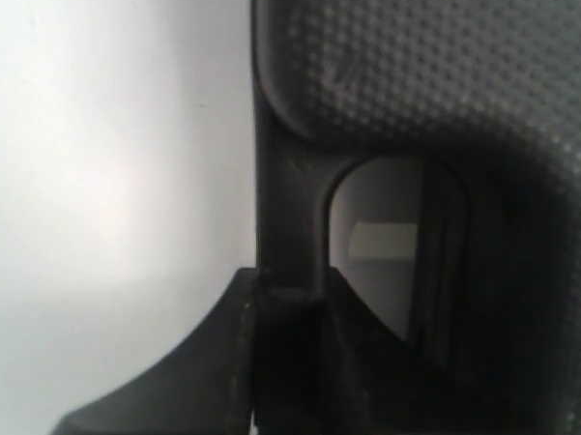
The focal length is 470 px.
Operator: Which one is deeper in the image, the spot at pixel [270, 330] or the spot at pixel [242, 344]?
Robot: the spot at pixel [270, 330]
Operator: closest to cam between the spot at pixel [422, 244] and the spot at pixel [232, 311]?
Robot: the spot at pixel [232, 311]
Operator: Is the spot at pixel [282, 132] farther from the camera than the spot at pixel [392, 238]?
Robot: no
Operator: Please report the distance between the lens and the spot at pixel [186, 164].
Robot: approx. 12.2 cm
